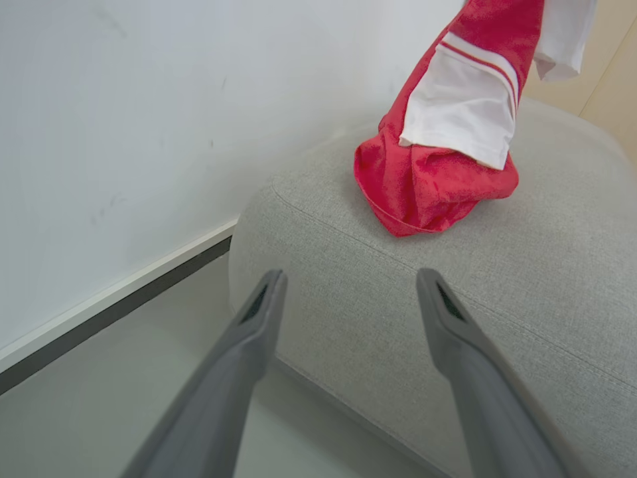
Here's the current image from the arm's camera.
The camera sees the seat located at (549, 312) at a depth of 274 millimetres.
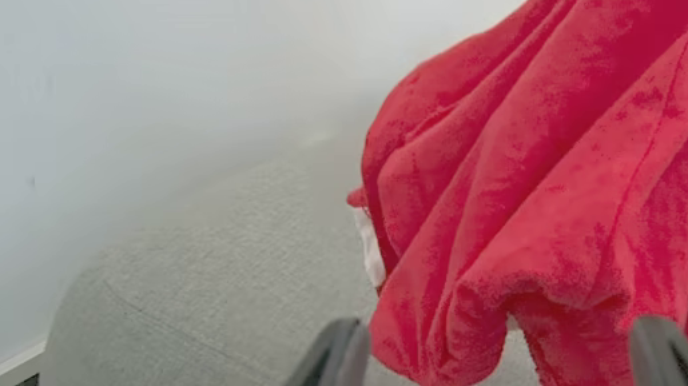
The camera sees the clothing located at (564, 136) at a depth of 172 millimetres.
